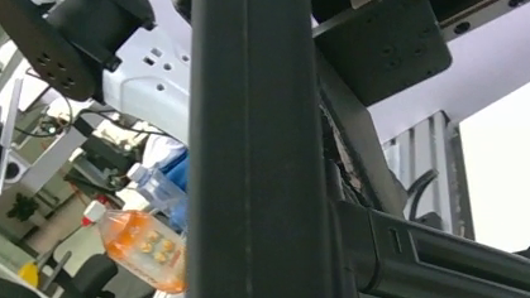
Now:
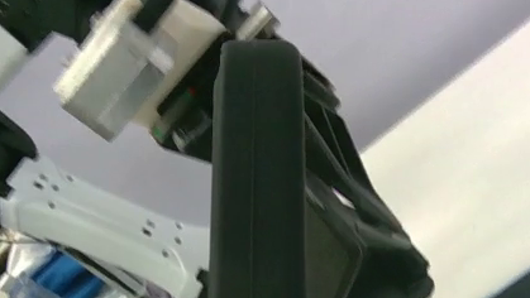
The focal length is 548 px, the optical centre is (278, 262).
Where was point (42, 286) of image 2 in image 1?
[170, 179]
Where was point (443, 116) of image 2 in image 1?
out of view
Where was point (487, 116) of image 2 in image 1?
out of view
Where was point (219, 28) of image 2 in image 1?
out of view
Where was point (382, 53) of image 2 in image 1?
out of view
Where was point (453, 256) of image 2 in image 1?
out of view
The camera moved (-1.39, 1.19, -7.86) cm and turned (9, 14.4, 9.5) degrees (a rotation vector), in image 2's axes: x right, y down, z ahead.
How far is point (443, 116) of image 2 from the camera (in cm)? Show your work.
Same point in image 1: out of view, so can't triangulate
Depth ≈ 68.9 cm
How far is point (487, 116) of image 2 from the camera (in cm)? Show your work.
Same point in image 1: out of view, so can't triangulate
Depth ≈ 62.9 cm
